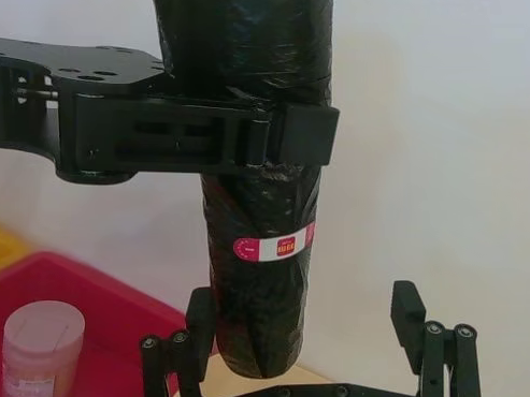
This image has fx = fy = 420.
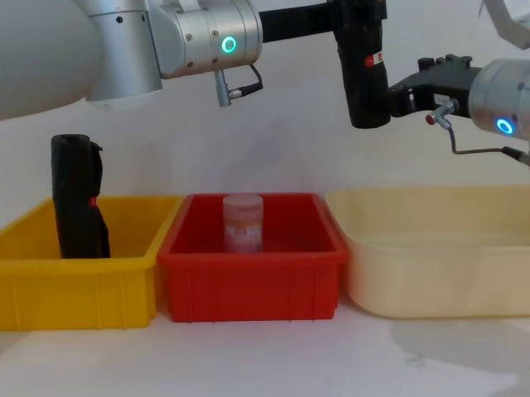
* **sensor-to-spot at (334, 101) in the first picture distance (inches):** 11
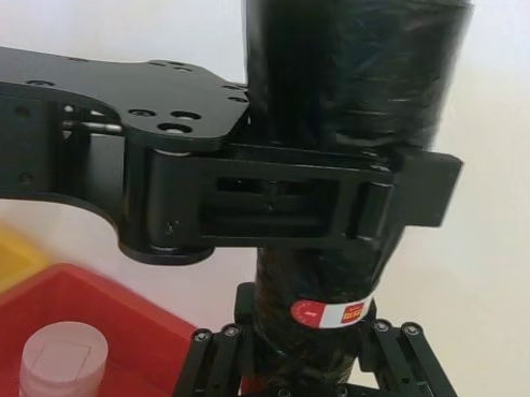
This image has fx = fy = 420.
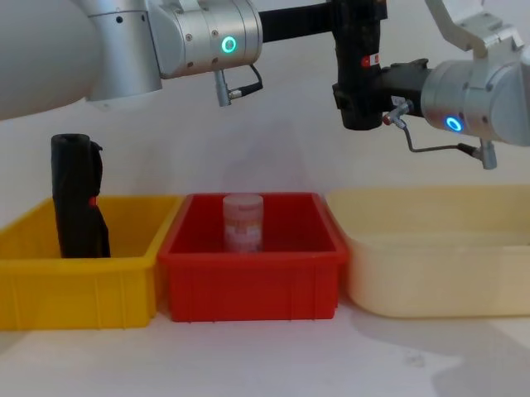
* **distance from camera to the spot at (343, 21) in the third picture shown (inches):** 3
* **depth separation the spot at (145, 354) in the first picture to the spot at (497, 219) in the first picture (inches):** 5
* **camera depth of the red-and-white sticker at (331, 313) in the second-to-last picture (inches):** 5
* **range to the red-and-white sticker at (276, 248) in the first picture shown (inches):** 6
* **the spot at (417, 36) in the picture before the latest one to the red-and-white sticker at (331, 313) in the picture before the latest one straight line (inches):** 3
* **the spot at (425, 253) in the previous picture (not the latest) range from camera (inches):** 11
